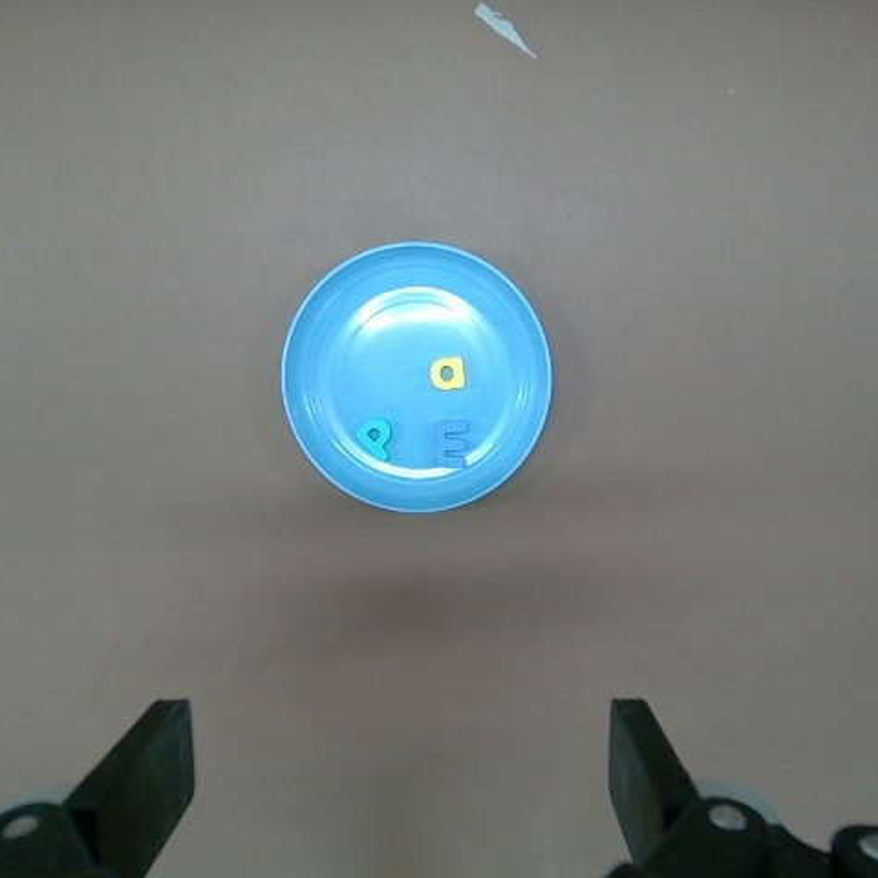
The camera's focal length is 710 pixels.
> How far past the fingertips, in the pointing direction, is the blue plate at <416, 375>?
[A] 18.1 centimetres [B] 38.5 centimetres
[B]
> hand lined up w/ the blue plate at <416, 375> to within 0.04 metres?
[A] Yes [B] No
[B]
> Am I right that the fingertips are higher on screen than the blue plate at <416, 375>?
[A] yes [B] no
[B]
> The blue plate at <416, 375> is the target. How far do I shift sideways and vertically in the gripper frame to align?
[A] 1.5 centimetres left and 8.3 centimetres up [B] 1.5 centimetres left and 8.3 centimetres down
[A]
